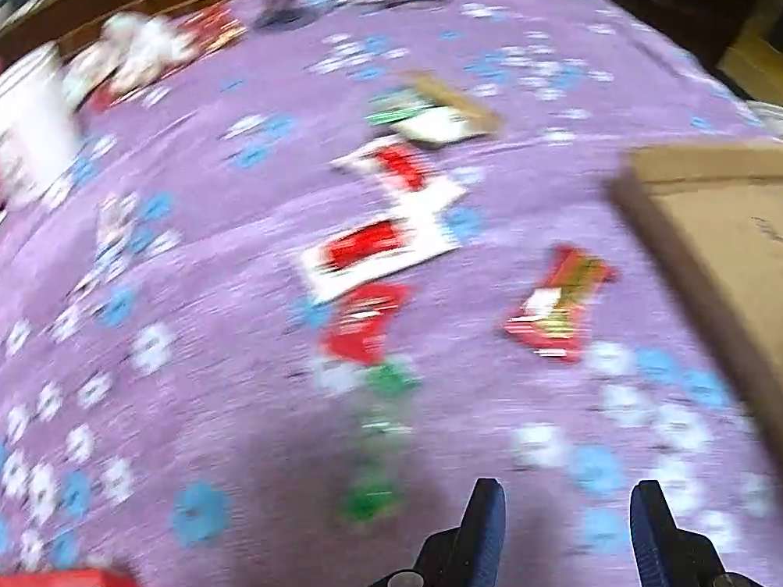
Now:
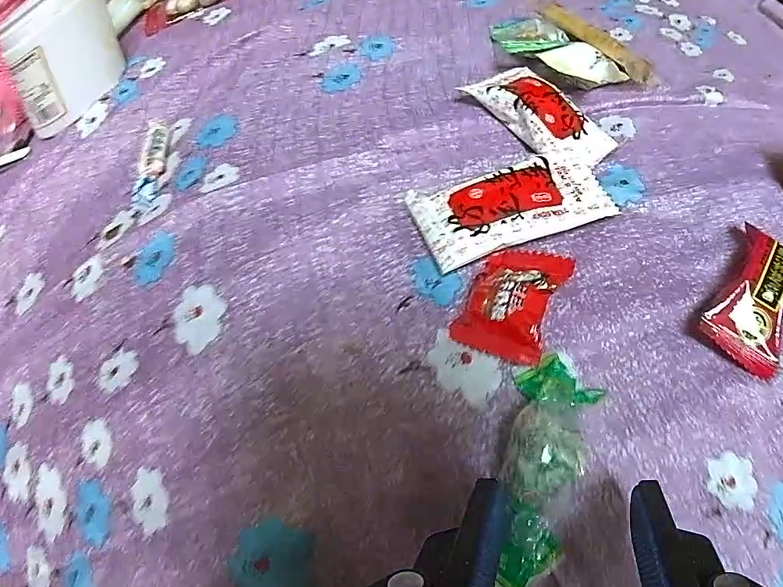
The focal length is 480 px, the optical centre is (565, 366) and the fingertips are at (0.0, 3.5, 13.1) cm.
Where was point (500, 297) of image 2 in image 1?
[355, 320]
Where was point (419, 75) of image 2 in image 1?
[310, 148]
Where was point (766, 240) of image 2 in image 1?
[579, 254]
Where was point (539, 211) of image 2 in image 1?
[387, 253]
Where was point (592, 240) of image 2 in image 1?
[432, 270]
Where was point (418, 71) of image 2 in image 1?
[310, 145]
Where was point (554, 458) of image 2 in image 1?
[385, 428]
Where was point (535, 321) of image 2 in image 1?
[381, 335]
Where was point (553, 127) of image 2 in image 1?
[405, 185]
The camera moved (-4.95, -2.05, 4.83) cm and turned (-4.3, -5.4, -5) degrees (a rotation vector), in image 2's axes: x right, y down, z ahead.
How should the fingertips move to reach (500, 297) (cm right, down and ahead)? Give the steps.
Same point in image 1: (355, 320)
Lens distortion: too large to triangulate
Depth ≈ 14.4 cm
Right of the camera = (x - centre x) · depth / focal length = (500 - 565) · 14.4 / 480 = -1.9 cm
Down from the camera = (y - centre y) · depth / focal length = (297 - 366) · 14.4 / 480 = -2.1 cm
Offset = (right, down, depth) - fingertips = (-1.9, -2.1, 14.4) - (0.0, 3.5, 13.1) = (-1.9, -5.6, 1.3) cm
Between the fingers? no
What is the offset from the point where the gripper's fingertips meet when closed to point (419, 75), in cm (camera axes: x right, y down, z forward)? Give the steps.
Same point in image 1: (310, 148)
Lens distortion: too large to triangulate
Depth ≈ 20.4 cm
Right of the camera ≈ -7.5 cm
Down from the camera ≈ -14.9 cm
Offset = (right, down, depth) - fingertips = (-7.5, -14.9, 20.4) - (0.0, 3.5, 13.1) = (-7.5, -18.4, 7.3) cm
Between the fingers? no
